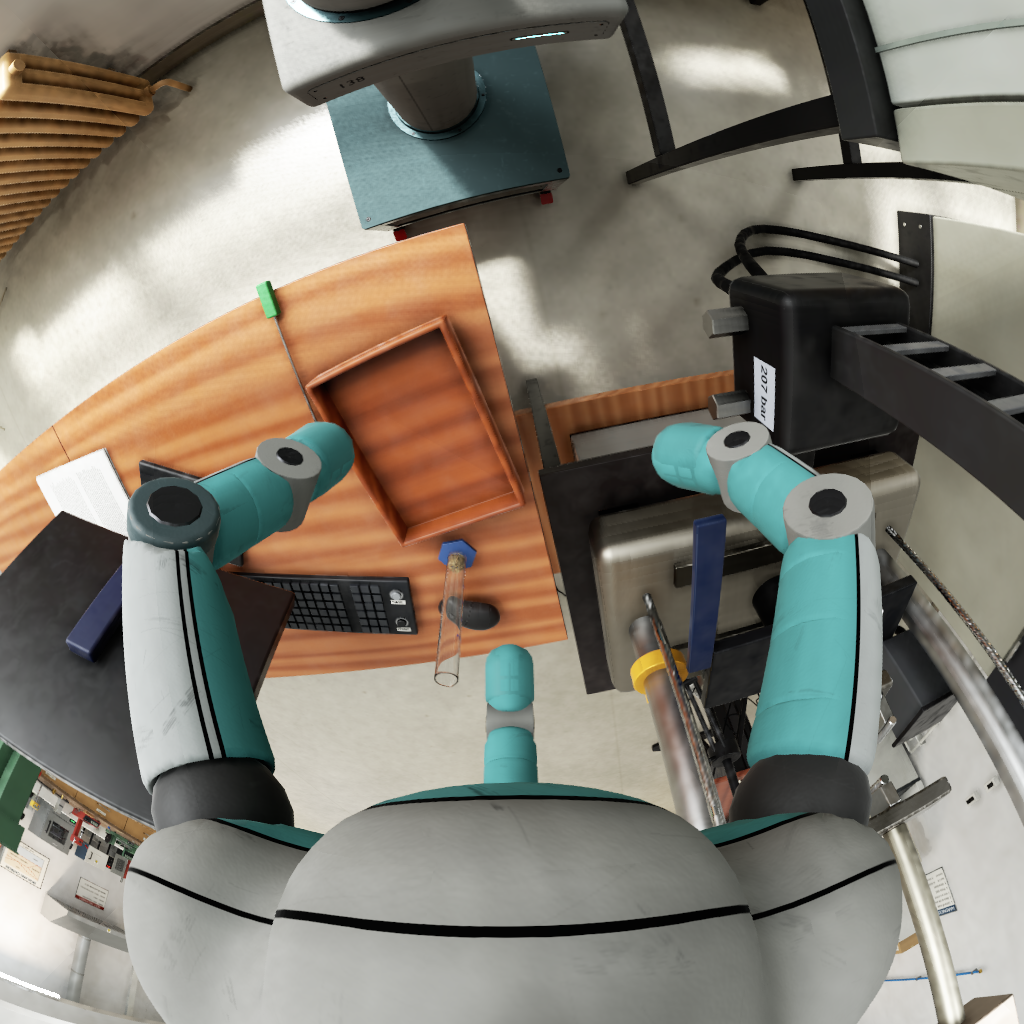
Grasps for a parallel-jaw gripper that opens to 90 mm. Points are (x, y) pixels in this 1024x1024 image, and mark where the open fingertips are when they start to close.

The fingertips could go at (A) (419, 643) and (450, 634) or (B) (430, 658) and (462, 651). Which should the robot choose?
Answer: B

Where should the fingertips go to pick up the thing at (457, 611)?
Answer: [[428, 656], [467, 660]]

